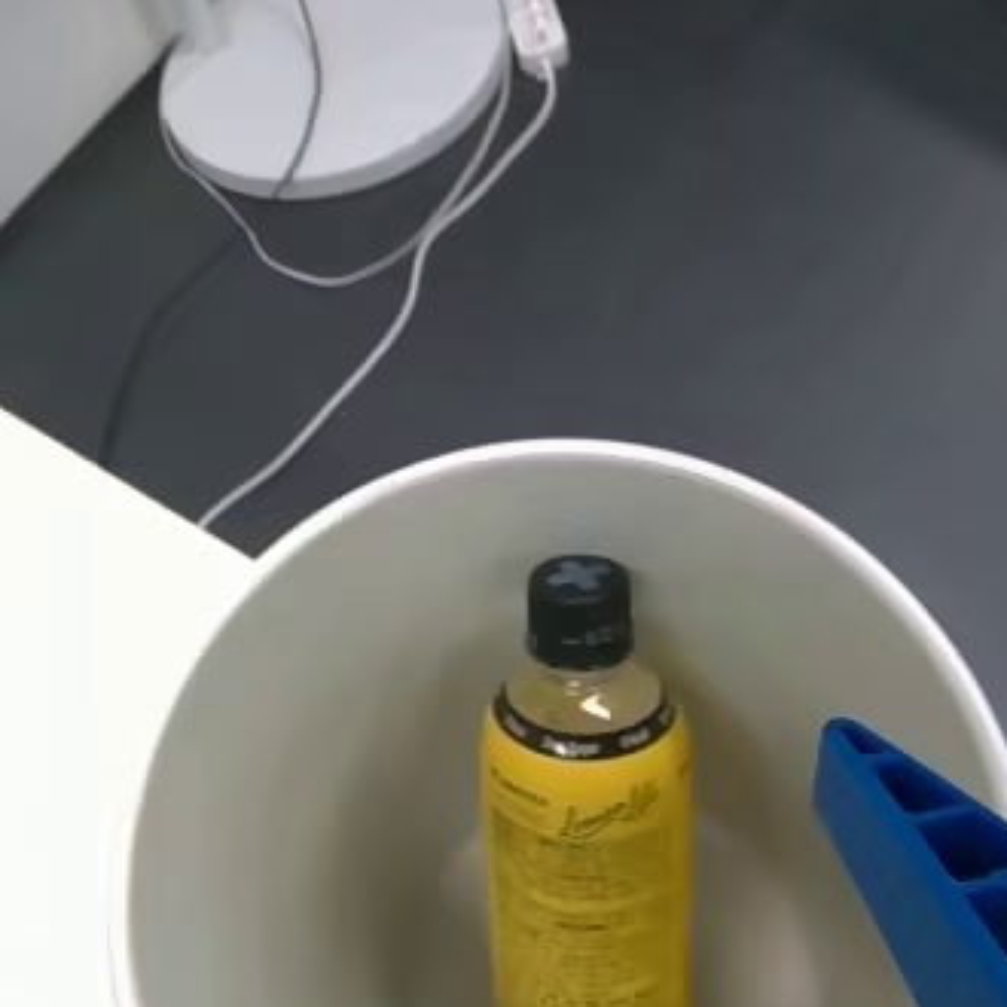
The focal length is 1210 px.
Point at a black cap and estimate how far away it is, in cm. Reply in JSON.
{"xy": [572, 611], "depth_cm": 33.7}
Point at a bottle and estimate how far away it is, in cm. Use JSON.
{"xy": [587, 782], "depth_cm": 33.6}
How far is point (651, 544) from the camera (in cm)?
34.5
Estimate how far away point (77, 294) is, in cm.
173.5
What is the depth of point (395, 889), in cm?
44.4
